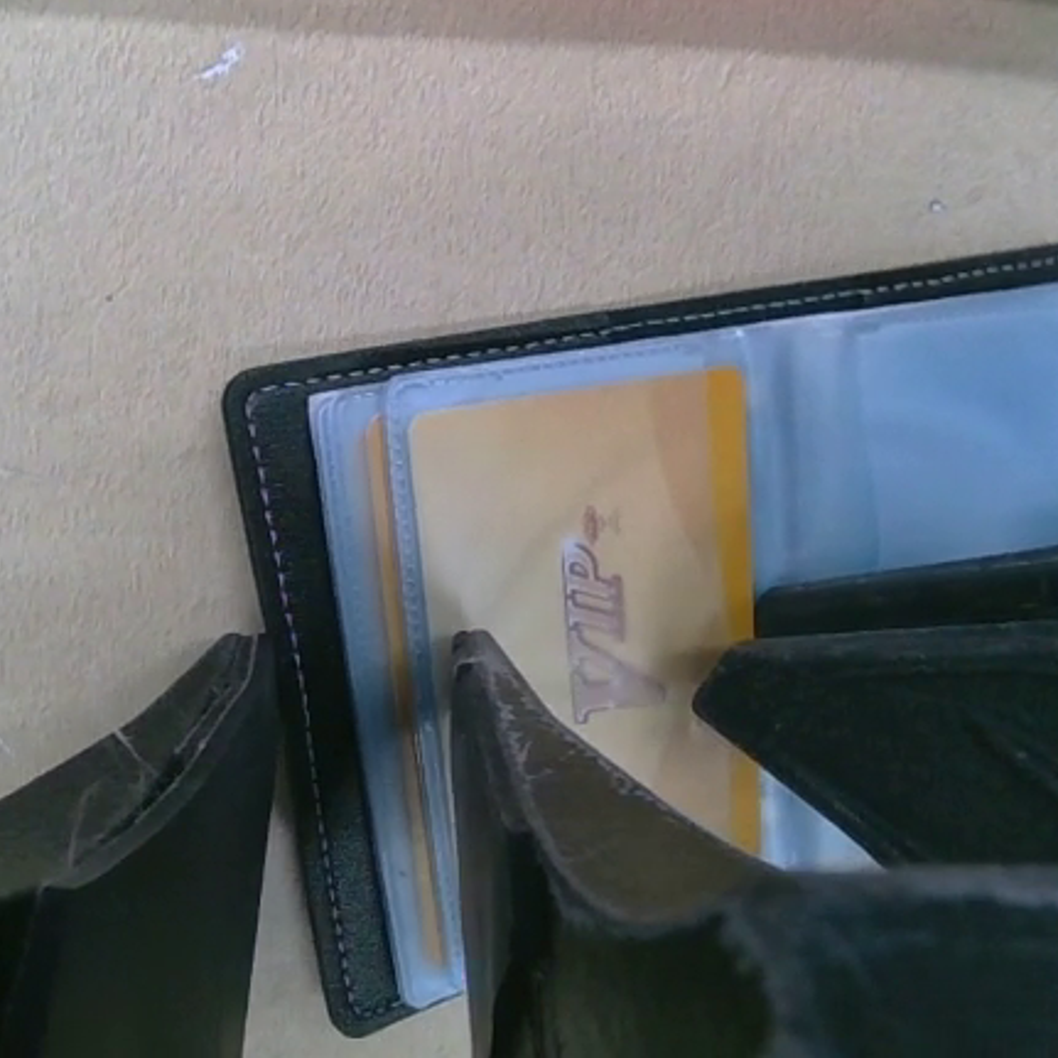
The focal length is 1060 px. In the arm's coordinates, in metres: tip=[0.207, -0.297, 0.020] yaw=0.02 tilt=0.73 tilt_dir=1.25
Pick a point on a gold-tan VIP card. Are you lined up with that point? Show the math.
Gold-tan VIP card: at (580, 487)
Going straight down, the gripper lands at: (352, 644)
Error right in the image ~ 0.034 m
Error up in the image ~ 0.022 m
Image right, in the arm's axes = (cos(yaw), sin(yaw)) = (cos(0.02), sin(0.02)) = (1.000, 0.020)
Image up, in the arm's axes = (-sin(yaw), cos(yaw)) = (-0.020, 1.000)
Move = error right * image right + error up * image up = 0.034 * (1.000, 0.020) + 0.022 * (-0.020, 1.000) = (0.034, 0.023) m
Target = tip + move = (0.207, -0.297) + (0.034, 0.023) = (0.241, -0.274) m
Distance to move = sqrt(0.034**2 + 0.023**2) = 0.041 m
Lined up (within 0.02 m)? 0.041 >= 0.02, so no
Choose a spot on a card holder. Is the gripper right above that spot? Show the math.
Card holder: at (268, 396)
Going straight down, the gripper lands at: (352, 644)
Error right in the image ~ -0.011 m
Error up in the image ~ 0.036 m
Image right, in the arm's axes = (cos(yaw), sin(yaw)) = (cos(0.02), sin(0.02)) = (1.000, 0.020)
Image up, in the arm's axes = (-sin(yaw), cos(yaw)) = (-0.020, 1.000)
Move = error right * image right + error up * image up = -0.011 * (1.000, 0.020) + 0.036 * (-0.020, 1.000) = (-0.012, 0.036) m
Target = tip + move = (0.207, -0.297) + (-0.012, 0.036) = (0.195, -0.261) m
Distance to move = sqrt((-0.012)**2 + 0.036**2) = 0.038 m
Lined up (within 0.02 m)? 0.038 >= 0.02, so no
